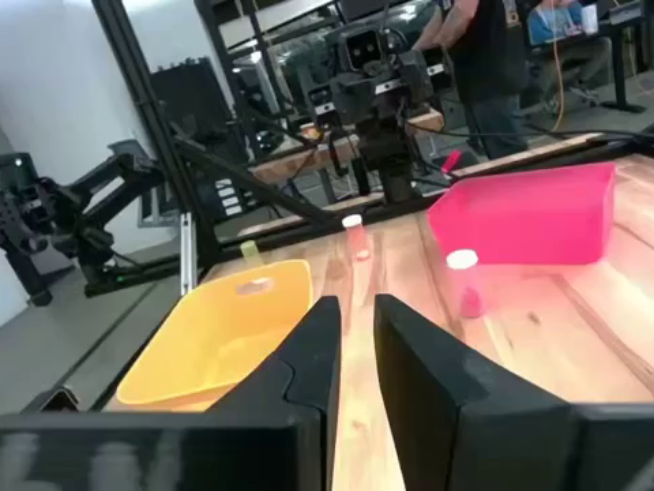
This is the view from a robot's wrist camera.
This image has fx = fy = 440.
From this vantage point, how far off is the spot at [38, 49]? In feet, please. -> 12 ft.
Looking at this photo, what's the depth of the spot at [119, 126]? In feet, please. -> 12 ft.
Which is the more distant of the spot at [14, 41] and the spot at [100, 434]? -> The spot at [14, 41].
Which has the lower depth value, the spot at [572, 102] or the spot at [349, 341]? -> The spot at [349, 341].
